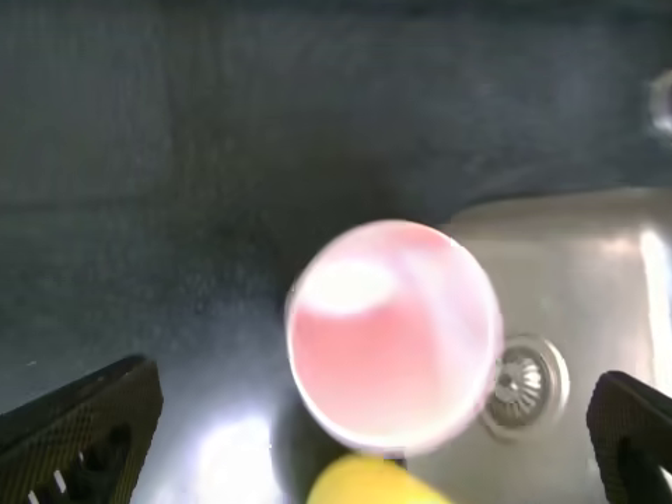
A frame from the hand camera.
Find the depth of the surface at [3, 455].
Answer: 6.4 centimetres
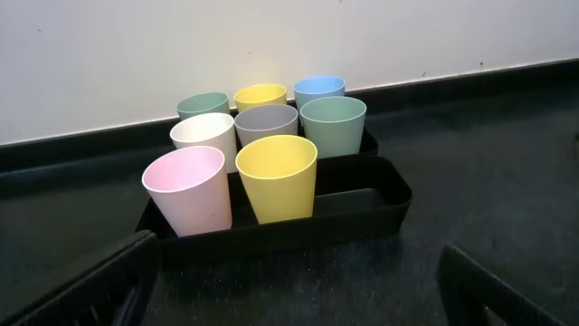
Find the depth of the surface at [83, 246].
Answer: 32.0 centimetres
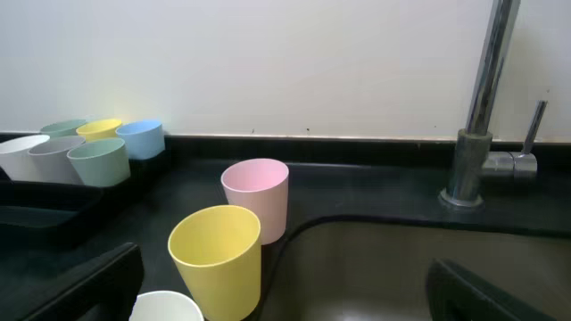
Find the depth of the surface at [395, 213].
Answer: 37.4 centimetres
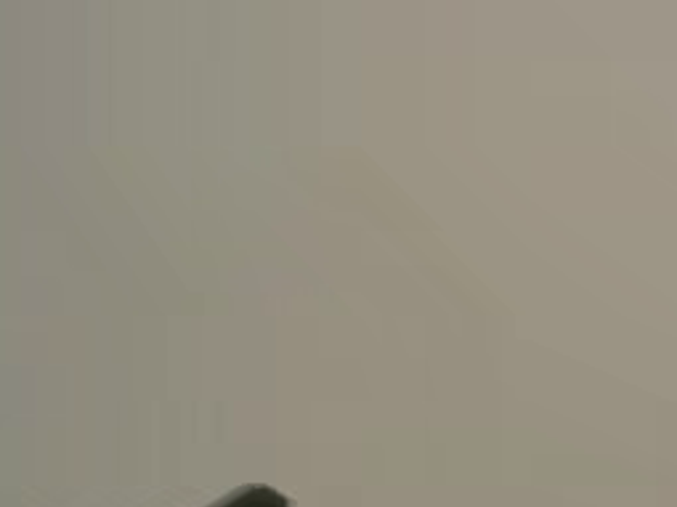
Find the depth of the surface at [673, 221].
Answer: 35.5 centimetres
